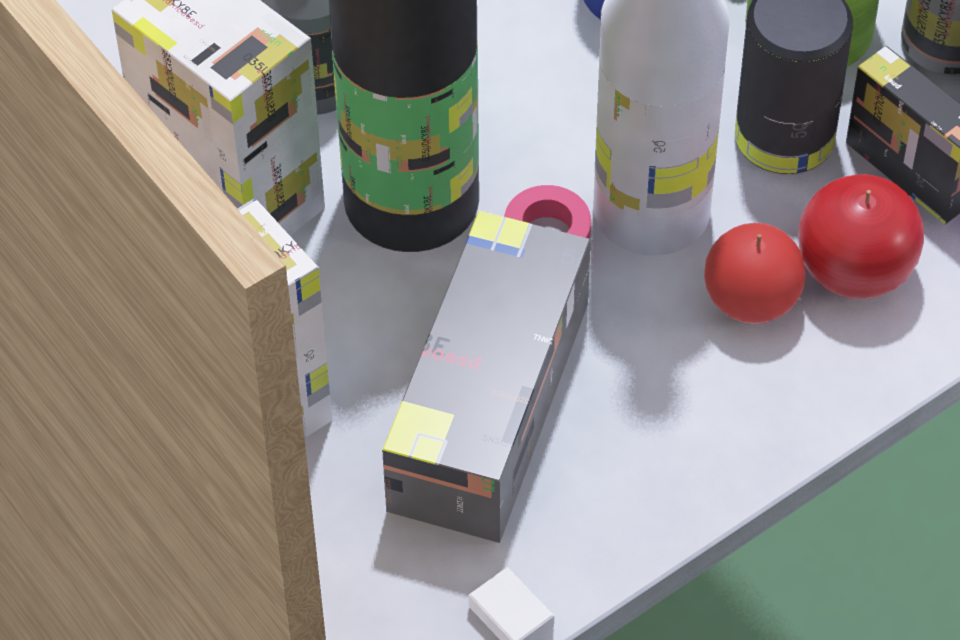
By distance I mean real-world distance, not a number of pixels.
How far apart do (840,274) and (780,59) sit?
0.138 metres

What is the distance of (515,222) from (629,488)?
6.97 inches

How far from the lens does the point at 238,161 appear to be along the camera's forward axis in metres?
1.714

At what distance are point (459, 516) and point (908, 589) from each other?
3.714ft

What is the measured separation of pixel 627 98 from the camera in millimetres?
1690

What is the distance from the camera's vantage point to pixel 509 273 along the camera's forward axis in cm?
171.3

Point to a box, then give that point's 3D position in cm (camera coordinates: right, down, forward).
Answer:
(487, 377), at (0.4, 3.4, 167.0)

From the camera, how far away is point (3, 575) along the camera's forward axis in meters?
2.032

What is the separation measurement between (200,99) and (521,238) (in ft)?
0.694

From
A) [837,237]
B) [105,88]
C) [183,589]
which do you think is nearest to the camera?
[105,88]

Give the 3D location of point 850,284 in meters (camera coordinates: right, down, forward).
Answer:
(0.228, -0.022, 1.749)

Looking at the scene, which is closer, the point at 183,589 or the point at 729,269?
the point at 183,589

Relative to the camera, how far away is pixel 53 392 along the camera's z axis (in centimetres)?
157.1

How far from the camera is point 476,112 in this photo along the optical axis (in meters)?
1.748

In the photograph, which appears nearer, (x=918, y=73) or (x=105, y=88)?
(x=105, y=88)

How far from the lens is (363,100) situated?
169.7 cm

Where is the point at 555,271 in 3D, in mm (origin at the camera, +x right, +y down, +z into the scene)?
(46, -29, 1714)

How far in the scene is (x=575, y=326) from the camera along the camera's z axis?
175.8cm
